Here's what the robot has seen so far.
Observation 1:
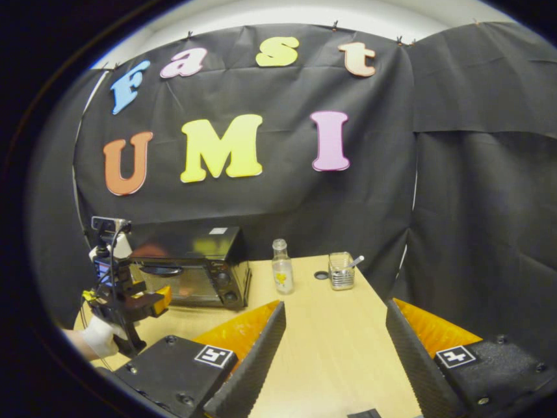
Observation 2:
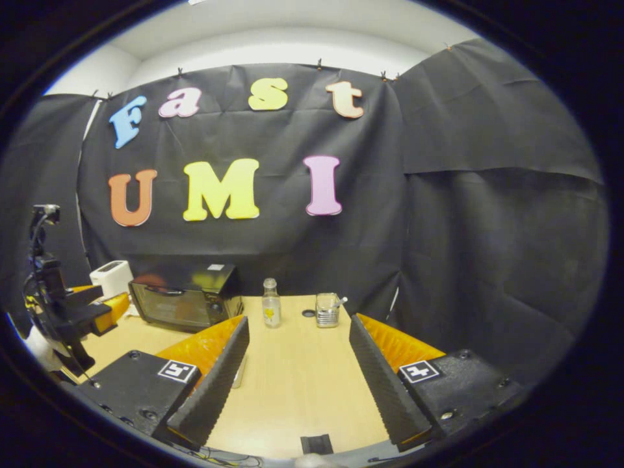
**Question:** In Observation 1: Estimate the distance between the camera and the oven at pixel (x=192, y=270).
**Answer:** That's 51.2 cm.

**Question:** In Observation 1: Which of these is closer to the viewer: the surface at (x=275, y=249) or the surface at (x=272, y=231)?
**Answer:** The closer one is the surface at (x=275, y=249).

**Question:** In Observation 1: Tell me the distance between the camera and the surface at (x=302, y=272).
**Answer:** Somewhere near 72.5 cm.

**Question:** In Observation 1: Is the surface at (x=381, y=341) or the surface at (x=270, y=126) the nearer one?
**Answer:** The surface at (x=381, y=341).

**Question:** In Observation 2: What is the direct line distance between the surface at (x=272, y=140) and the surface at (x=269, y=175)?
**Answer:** 19.8 cm

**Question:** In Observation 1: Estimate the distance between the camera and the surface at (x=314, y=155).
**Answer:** 83.3 cm or so.

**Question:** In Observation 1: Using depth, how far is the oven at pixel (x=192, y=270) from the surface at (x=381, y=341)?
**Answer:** I'd say 52.1 cm.

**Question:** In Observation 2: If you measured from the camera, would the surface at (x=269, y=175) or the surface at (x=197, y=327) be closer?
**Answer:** The surface at (x=197, y=327) is in front.

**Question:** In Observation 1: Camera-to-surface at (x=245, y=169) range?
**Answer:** 86.0 cm.

